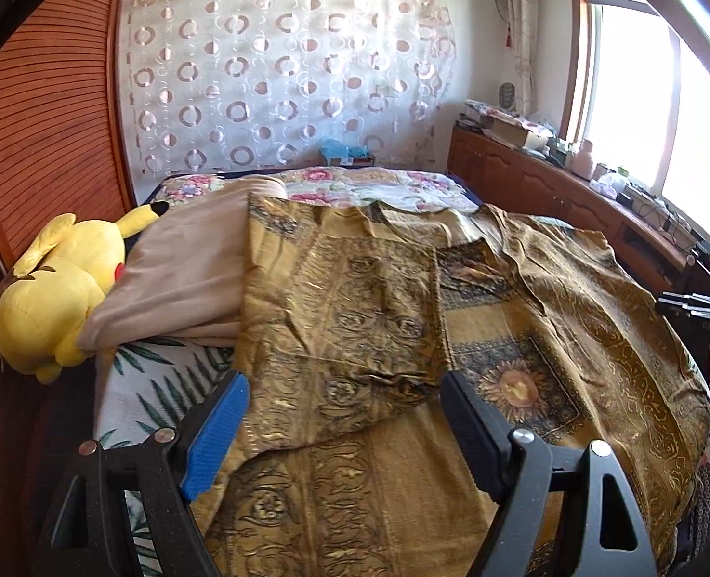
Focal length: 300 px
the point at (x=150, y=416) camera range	13.9 cm
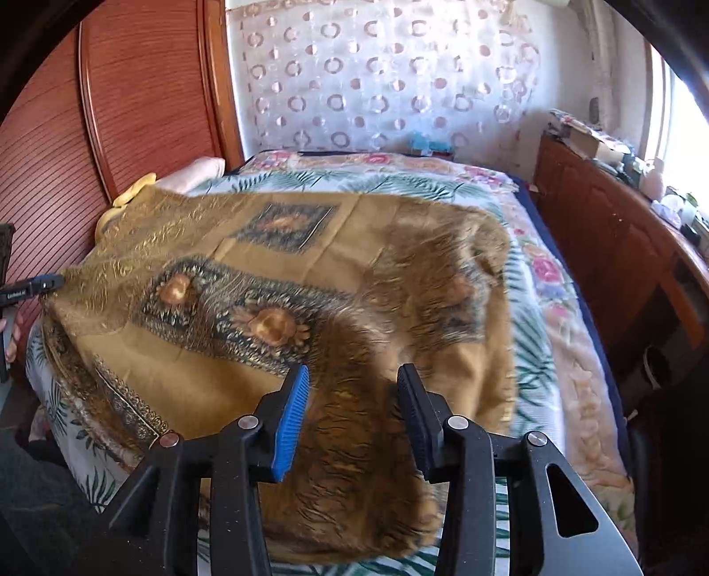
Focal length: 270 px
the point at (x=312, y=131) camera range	183.2 cm
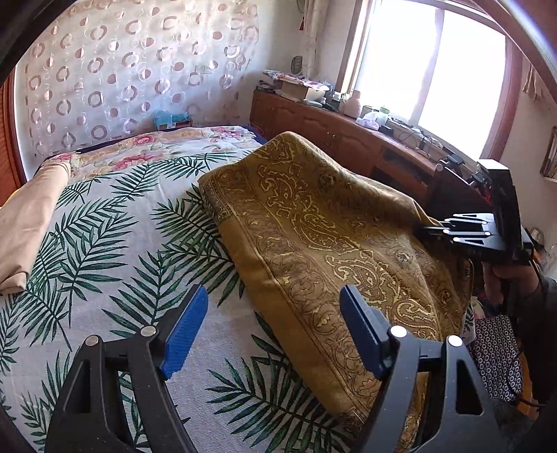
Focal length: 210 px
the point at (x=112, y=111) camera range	118.8 cm
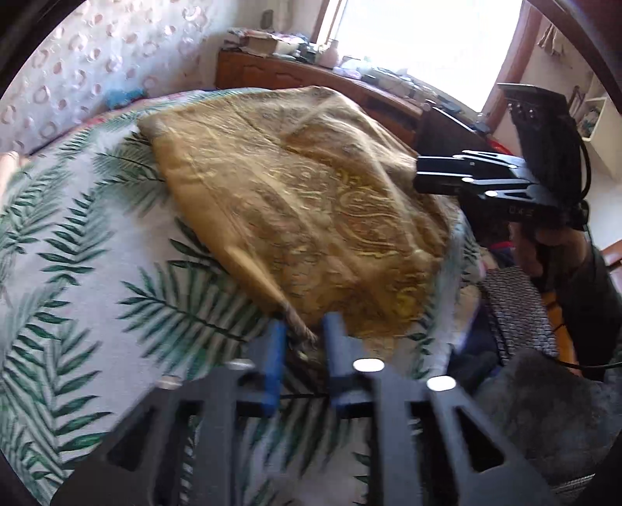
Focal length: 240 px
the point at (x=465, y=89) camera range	95.4 cm
